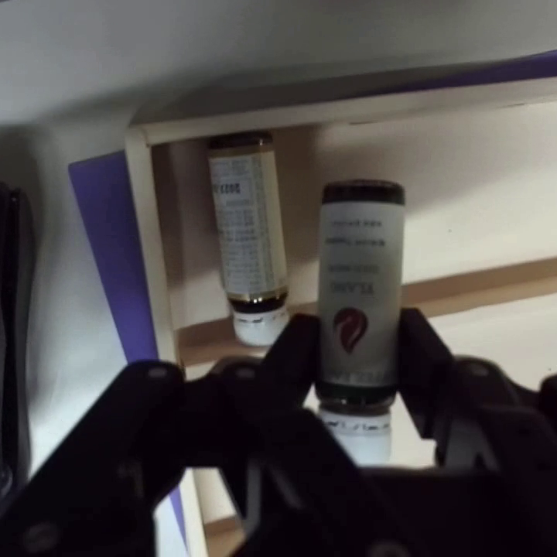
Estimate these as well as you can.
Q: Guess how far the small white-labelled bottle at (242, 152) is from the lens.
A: About 19.9 cm
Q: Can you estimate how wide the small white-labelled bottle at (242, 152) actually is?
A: About 2.3 cm
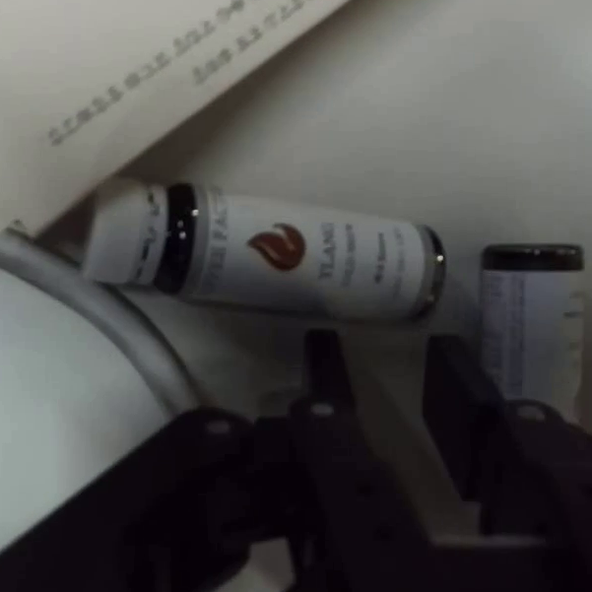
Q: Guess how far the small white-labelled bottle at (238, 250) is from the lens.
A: About 14.9 cm
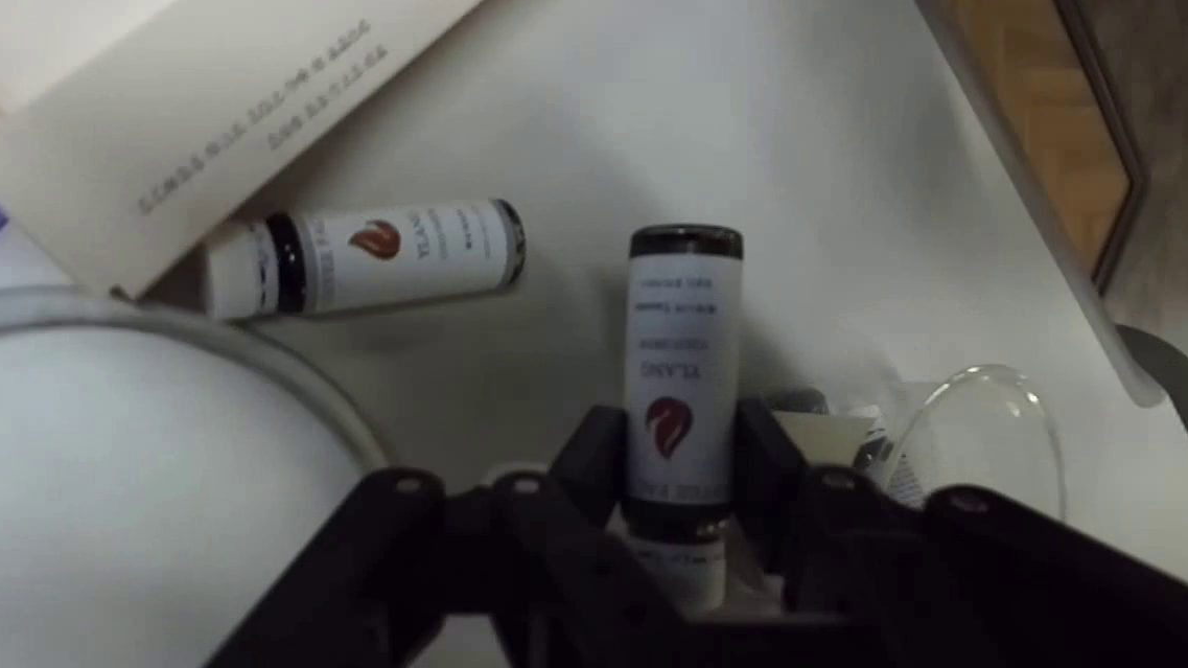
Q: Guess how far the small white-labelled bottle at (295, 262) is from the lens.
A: About 17.1 cm
